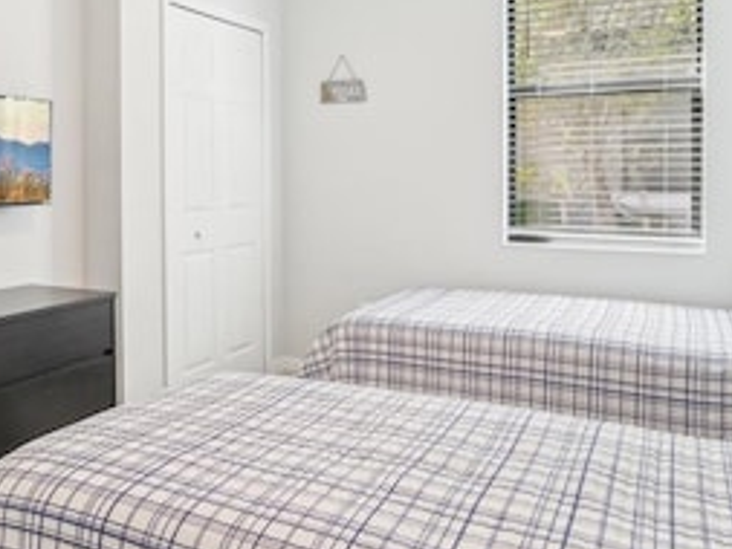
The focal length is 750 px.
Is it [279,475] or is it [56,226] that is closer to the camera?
[279,475]

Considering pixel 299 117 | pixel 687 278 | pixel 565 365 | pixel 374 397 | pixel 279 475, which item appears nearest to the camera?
pixel 279 475

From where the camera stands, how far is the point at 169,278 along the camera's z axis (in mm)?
3614

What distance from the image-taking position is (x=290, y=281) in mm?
4673

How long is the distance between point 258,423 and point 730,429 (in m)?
1.71

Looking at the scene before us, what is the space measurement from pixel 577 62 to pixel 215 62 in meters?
1.87

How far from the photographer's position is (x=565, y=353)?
2940 millimetres

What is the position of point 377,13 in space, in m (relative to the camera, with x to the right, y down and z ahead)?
(0.04, -1.52, 4.22)

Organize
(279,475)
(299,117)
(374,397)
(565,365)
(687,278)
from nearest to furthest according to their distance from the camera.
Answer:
(279,475) → (374,397) → (565,365) → (687,278) → (299,117)

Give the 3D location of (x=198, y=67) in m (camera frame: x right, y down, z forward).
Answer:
(-0.89, -1.09, 3.75)

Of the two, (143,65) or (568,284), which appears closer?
(143,65)

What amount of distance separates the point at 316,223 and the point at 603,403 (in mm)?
2149

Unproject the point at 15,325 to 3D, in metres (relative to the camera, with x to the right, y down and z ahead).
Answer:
(-1.20, 0.17, 2.46)

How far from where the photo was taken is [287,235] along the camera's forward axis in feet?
15.2

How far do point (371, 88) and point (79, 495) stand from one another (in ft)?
10.8

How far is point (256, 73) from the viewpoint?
4263 millimetres

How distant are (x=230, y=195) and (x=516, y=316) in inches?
65.8

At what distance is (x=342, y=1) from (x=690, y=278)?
7.69 feet

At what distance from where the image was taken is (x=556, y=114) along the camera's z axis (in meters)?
3.99

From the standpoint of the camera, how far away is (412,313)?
3.37 m

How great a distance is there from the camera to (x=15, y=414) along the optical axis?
2.49 meters

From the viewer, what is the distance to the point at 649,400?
2827 mm

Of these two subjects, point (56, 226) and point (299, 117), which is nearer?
point (56, 226)
